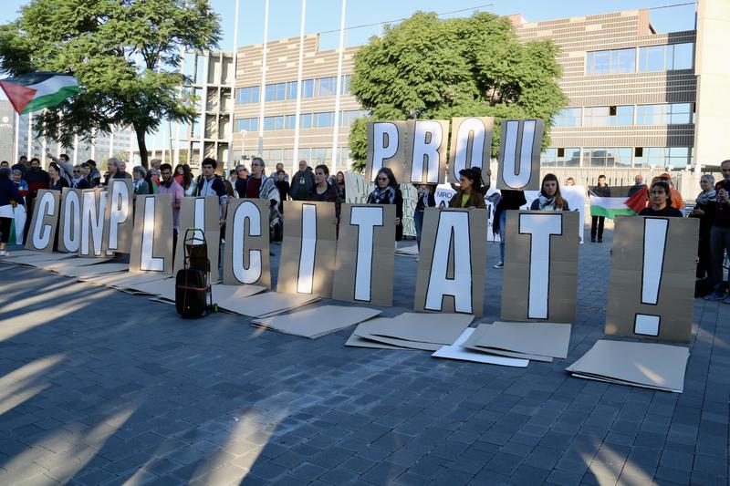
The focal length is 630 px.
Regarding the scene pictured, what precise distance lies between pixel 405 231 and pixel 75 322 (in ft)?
37.9

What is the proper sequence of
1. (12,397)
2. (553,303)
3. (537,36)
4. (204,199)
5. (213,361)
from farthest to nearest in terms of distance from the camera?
(537,36)
(204,199)
(553,303)
(213,361)
(12,397)

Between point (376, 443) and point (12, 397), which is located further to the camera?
point (12, 397)

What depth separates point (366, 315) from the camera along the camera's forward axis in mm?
7434

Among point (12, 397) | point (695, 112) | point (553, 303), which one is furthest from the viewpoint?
point (695, 112)

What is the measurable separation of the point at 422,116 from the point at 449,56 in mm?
3734

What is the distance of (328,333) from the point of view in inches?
264

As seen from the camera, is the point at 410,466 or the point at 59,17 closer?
the point at 410,466

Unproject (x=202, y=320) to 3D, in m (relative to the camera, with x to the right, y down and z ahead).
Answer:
(-1.88, 0.89, 7.29)

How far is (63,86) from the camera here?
555 inches

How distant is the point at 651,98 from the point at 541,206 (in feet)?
153

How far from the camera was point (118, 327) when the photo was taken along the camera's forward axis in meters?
6.75

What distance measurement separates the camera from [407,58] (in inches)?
1460

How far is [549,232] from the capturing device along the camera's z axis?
730cm

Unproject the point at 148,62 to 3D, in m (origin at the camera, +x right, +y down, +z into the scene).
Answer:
(-9.04, -7.53, 26.39)

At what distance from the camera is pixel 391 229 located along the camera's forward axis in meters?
8.23

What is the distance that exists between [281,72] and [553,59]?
122ft

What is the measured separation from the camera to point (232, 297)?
27.6 feet

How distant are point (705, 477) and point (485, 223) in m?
4.46

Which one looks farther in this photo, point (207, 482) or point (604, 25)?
point (604, 25)

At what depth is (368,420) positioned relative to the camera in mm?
4254

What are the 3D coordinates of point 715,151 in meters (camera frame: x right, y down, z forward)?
(25.15, -6.54, 45.38)

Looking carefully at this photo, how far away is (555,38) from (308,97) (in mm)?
25227
